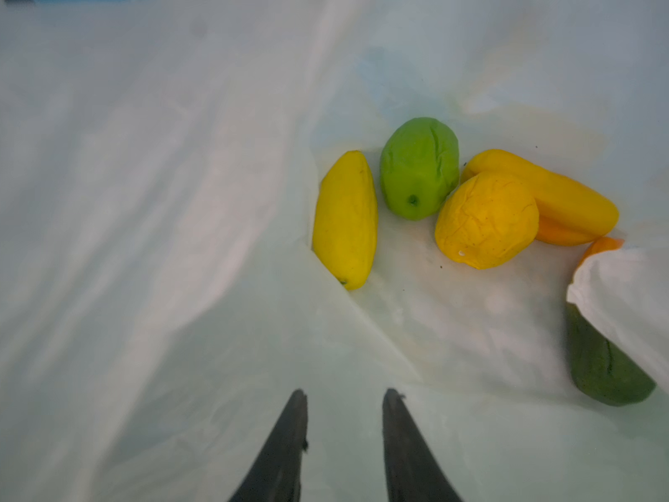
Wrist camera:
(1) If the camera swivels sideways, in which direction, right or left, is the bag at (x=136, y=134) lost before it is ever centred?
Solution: right
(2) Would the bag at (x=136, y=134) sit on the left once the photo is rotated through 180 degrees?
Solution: no
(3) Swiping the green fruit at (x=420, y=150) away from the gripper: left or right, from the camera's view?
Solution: right
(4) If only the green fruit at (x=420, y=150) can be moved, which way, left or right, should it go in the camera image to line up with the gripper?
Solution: left
